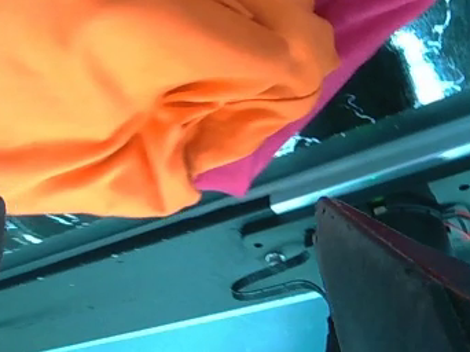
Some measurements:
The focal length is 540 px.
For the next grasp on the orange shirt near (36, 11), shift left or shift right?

To reach the orange shirt near (36, 11), the hand has to go left.

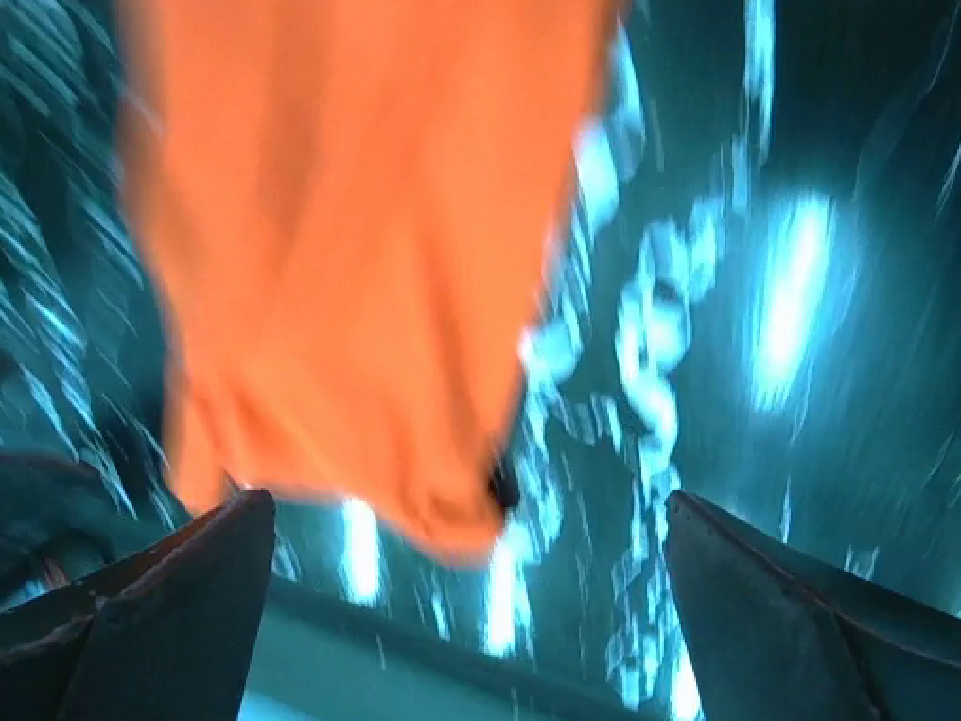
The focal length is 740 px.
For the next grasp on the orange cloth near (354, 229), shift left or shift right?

To reach the orange cloth near (354, 229), the hand has to go left.

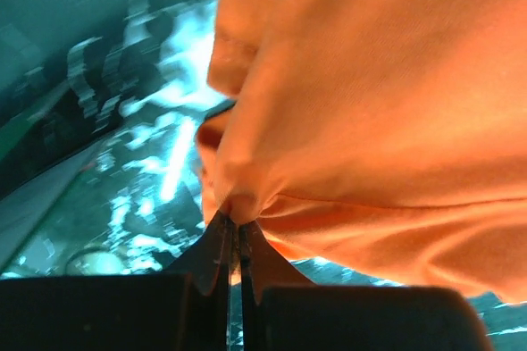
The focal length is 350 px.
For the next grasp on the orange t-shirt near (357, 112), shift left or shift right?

To reach the orange t-shirt near (357, 112), the hand has to go right.

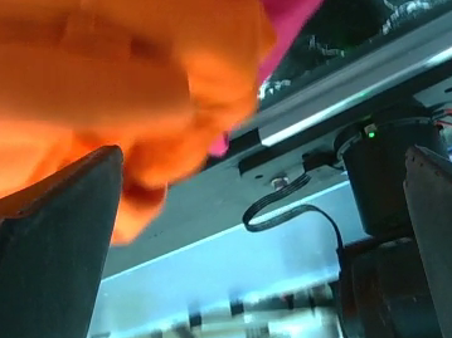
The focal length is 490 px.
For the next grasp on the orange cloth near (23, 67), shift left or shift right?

To reach the orange cloth near (23, 67), the hand has to go left.

